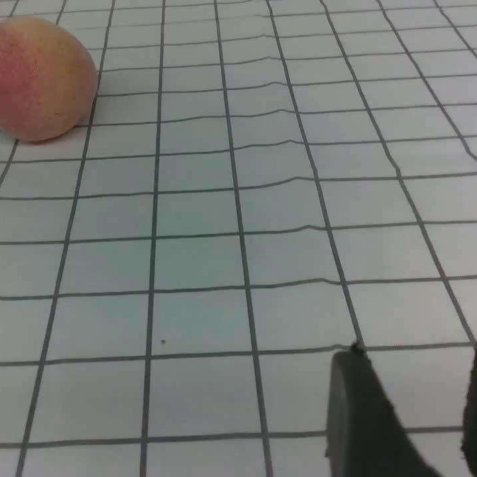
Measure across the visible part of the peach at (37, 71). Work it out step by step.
Actual size ≈ 7.5 cm
Edges: (2, 131), (63, 29)
Size in pixels = √((63 - 2)² + (131 - 29)²) = 119 px
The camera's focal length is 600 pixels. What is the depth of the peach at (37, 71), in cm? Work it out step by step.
Depth = focal length × actual size / size in pixels = 600 × 7.5 / 119 = 37.8 cm
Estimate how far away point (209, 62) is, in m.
0.477
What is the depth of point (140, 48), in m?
0.504
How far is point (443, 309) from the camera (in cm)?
27.8
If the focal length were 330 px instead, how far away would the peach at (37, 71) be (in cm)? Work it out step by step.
Depth = focal length × actual size / size in pixels = 330 × 7.5 / 119 = 20.8 cm
